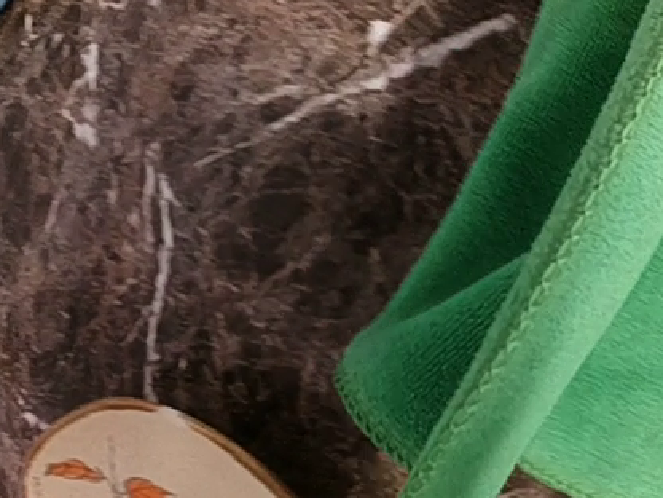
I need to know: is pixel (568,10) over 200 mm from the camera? nope
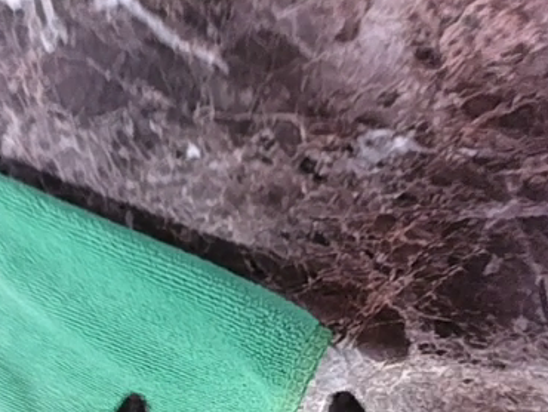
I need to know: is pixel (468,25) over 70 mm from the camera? yep
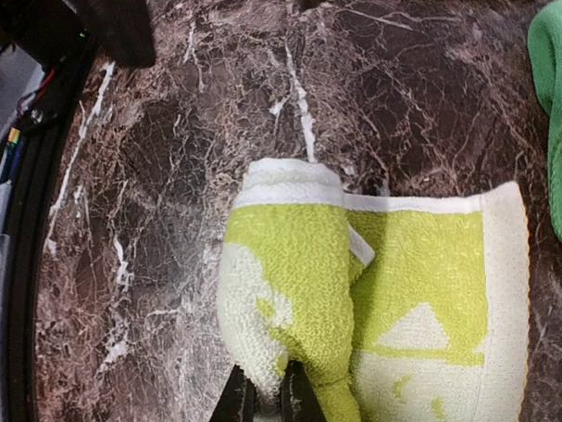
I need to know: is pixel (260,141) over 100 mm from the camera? yep
